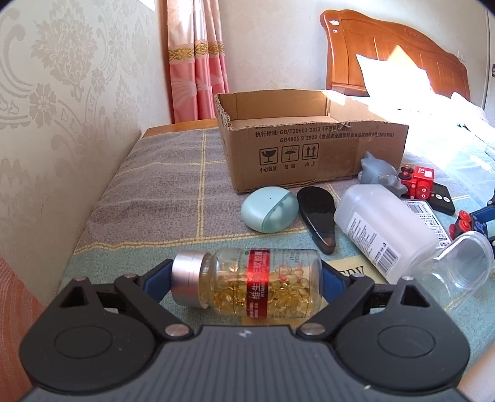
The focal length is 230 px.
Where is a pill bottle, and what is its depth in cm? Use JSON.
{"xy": [260, 283], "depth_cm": 11.8}
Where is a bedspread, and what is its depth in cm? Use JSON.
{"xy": [155, 192], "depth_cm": 26.5}
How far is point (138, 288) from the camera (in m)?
0.083
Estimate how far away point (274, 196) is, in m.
0.222
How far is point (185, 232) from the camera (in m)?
0.220
